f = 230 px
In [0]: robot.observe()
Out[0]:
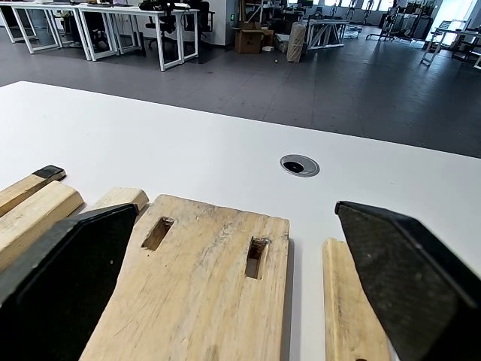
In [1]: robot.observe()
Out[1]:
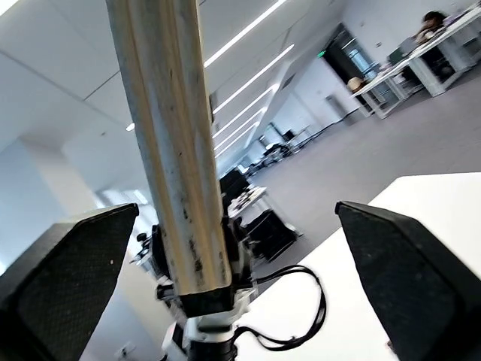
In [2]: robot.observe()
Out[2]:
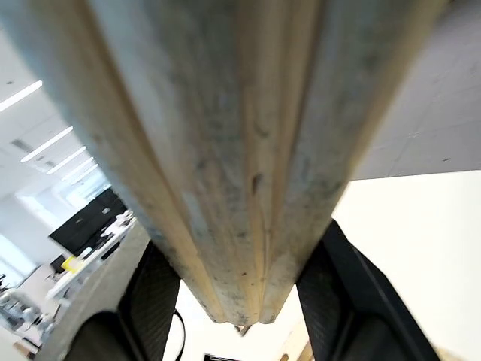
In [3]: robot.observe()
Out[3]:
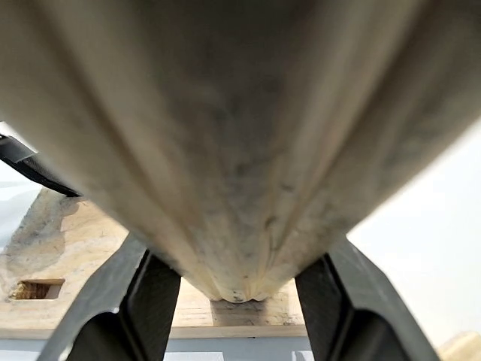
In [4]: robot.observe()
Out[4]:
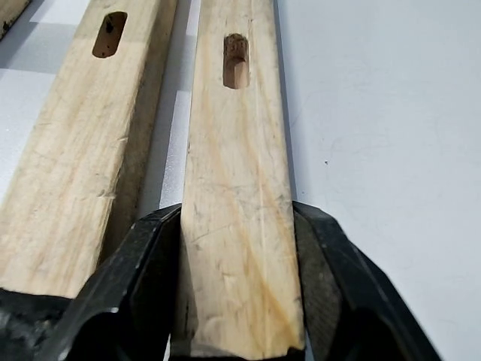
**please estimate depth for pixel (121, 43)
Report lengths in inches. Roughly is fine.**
The depth is 5 in.

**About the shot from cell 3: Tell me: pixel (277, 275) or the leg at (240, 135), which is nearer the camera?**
It looks like the leg at (240, 135) is nearer.

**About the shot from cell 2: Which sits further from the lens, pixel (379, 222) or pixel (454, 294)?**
The farther one is pixel (379, 222).

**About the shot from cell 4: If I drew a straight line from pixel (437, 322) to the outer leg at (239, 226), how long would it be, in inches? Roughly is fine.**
roughly 3 in

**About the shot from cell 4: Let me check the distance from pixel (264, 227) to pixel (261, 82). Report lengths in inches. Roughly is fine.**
That's roughly 3 in.

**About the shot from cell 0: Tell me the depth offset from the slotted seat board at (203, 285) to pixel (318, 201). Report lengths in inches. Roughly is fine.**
5 in.

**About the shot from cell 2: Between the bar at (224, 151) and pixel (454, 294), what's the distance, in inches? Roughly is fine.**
The distance is about 14 in.

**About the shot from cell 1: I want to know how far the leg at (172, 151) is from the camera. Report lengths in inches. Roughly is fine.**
I'd estimate 6 in.

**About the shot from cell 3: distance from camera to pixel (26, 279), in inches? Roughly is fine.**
Approximately 6 in.

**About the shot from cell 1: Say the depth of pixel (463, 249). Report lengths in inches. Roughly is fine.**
I'd say 14 in.

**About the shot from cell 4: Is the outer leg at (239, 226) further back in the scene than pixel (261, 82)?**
nope

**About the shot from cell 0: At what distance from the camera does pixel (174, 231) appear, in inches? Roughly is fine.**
It's about 8 in away.

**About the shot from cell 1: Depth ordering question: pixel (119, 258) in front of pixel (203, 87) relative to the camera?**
yep

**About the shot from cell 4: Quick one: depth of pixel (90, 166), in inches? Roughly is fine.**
Roughly 4 in.

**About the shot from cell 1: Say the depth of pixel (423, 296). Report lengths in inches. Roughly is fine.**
2 in or so.

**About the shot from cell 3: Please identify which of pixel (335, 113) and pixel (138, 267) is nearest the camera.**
Pixel (335, 113) is closer to the camera.

